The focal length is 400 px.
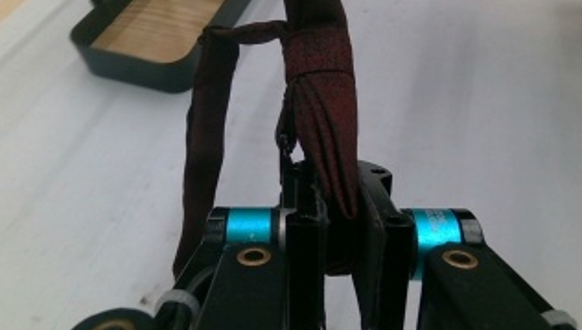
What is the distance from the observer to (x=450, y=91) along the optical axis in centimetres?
31.1

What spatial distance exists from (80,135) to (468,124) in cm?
27.9

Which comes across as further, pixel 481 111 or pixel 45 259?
pixel 481 111

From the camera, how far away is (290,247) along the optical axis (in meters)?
0.080

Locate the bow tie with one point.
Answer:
(323,100)

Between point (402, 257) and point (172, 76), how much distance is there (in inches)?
9.97

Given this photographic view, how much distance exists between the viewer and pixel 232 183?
259mm

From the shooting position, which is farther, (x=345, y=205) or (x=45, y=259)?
(x=45, y=259)

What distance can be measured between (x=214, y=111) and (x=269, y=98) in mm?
149

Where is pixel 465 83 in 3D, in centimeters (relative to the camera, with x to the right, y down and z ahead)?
(13.8, -6.4, 31.6)

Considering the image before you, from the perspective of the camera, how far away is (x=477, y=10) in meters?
0.374

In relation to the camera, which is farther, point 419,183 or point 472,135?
point 472,135

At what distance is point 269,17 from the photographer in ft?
1.184

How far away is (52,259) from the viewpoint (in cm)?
22.9

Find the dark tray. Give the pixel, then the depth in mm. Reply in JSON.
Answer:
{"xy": [139, 59], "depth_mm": 284}

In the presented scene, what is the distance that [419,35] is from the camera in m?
0.349

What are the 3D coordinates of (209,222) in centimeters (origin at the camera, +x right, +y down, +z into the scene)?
(-1.8, 1.2, 8.6)

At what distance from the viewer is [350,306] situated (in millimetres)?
214

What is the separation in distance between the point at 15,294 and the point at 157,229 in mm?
81
